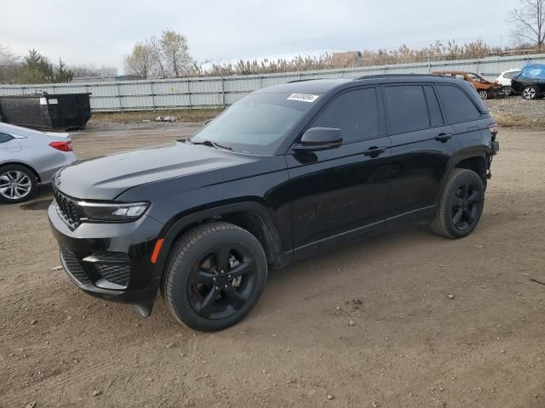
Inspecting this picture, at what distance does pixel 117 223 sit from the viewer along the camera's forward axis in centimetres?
285

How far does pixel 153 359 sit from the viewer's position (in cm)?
298

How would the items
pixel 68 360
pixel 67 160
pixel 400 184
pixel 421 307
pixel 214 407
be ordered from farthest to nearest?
pixel 67 160, pixel 400 184, pixel 421 307, pixel 68 360, pixel 214 407

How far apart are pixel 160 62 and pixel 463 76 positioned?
4661cm

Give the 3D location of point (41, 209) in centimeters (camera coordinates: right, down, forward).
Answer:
(-363, 9, 673)

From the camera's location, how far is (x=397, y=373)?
9.03 feet

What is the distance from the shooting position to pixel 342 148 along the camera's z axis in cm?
377

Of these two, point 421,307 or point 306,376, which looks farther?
point 421,307

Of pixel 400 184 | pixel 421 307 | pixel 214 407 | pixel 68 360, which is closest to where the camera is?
pixel 214 407

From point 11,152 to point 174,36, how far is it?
5377cm

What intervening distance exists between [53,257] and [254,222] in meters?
2.66

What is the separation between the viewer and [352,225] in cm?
395

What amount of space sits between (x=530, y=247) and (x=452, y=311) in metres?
1.86

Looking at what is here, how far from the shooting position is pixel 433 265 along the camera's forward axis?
432 cm

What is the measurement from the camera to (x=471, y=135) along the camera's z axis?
4.84m

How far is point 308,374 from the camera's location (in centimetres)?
278

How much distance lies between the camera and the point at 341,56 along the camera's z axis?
1405 inches

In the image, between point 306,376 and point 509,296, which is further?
point 509,296

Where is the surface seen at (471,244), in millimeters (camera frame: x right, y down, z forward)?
(2232, 454, 4820)

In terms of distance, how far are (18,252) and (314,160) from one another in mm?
3675

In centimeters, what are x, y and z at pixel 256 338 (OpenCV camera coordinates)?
(-12, 100, 320)

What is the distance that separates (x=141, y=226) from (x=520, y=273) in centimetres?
352

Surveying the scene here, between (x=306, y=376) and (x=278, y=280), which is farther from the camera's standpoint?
(x=278, y=280)
